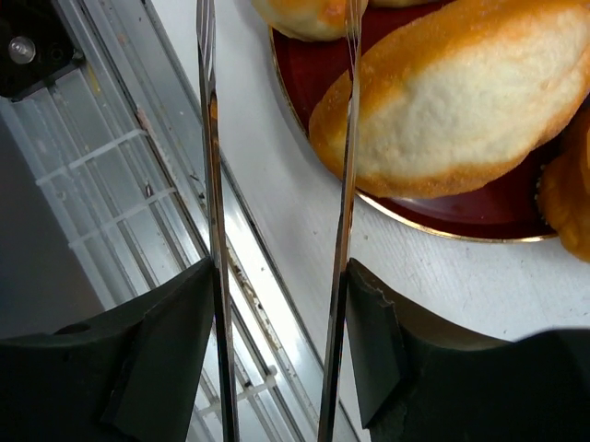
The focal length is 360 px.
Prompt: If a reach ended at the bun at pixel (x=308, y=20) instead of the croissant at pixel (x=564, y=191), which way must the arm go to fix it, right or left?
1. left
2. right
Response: 2

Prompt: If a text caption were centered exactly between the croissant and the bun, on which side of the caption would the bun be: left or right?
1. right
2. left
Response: 2

